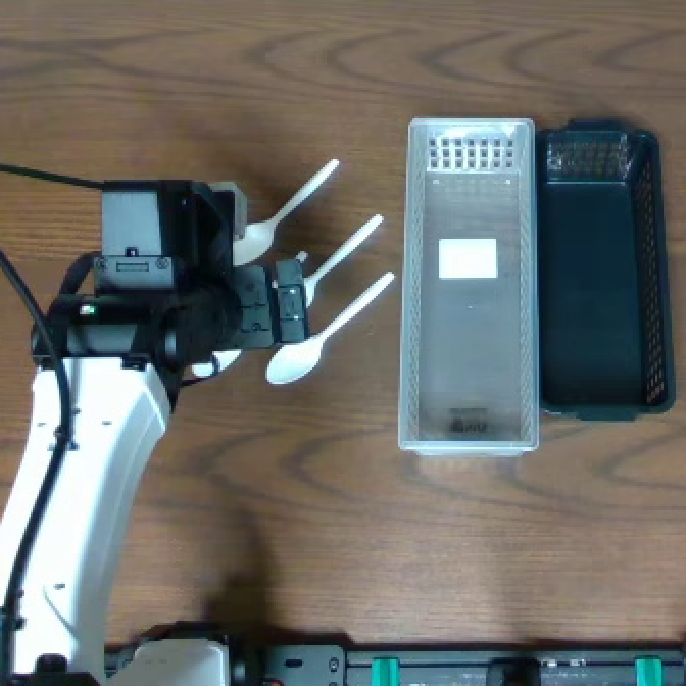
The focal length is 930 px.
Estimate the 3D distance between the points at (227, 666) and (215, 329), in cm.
24.6
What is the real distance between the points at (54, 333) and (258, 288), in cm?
19.7
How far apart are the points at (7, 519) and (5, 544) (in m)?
0.014
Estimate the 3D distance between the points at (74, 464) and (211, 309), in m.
0.203
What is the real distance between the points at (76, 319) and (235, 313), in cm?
17.0
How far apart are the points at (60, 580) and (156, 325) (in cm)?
15.6
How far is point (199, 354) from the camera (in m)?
0.600
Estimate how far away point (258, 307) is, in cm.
71.3
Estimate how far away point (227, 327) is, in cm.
69.0
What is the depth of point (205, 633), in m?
0.705
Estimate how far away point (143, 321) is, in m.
0.539
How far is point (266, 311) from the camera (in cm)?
71.2
